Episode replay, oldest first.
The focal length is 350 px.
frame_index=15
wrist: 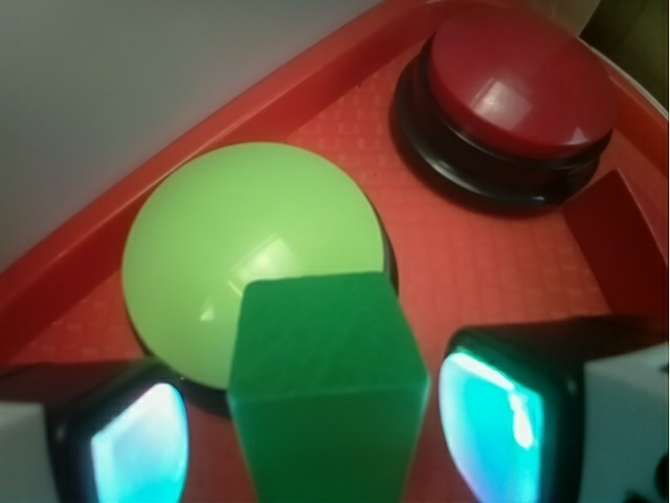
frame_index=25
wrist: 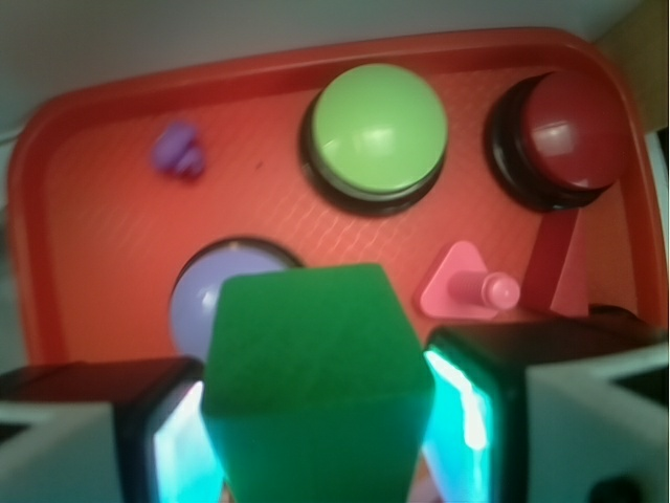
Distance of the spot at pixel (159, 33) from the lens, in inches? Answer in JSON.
{"estimate_in": 7.0}

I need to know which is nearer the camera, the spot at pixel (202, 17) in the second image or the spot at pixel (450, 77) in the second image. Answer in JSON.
{"estimate": "spot at pixel (202, 17) in the second image"}

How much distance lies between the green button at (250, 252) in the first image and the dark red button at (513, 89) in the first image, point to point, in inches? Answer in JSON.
{"estimate_in": 4.1}

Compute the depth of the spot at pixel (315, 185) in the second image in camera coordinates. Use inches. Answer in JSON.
{"estimate_in": 8.3}

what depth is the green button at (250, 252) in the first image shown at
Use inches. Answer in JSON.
{"estimate_in": 3.5}

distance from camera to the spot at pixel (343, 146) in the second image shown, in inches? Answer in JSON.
{"estimate_in": 7.2}

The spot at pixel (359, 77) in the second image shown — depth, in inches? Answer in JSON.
{"estimate_in": 7.2}

